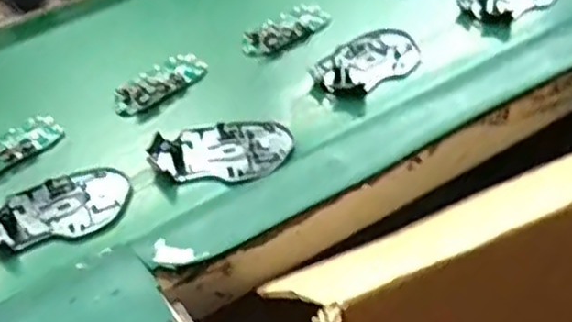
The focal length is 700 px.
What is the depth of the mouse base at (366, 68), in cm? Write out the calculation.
Edge pixels: (314, 88), (414, 40)
Physical size ≈ 10.3 cm
Apparent size = √((414 − 314)² + (88 − 40)²) = 111 px
Distance from the camera = focal length × physical size / apparent size = 700 × 10.3 / 111 = 65.0 cm
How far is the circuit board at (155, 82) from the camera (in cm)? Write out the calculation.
Edge pixels: (116, 111), (204, 62)
Physical size ≈ 9.5 cm
Apparent size = √((204 − 116)² + (111 − 62)²) = 101 px
Distance from the camera = focal length × physical size / apparent size = 700 × 9.5 / 101 = 65.8 cm
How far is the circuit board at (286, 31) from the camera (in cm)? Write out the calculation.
Edge pixels: (243, 51), (326, 12)
Physical size ≈ 9.2 cm
Apparent size = √((326 − 243)² + (51 − 12)²) = 92 px
Distance from the camera = focal length × physical size / apparent size = 700 × 9.2 / 92 = 70.0 cm
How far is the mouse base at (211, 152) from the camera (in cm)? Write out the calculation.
Edge pixels: (146, 152), (292, 152)
Physical size ≈ 12.0 cm
Apparent size = 292 − 146 = 146 px
Distance from the camera = focal length × physical size / apparent size = 700 × 12.0 / 146 = 57.5 cm
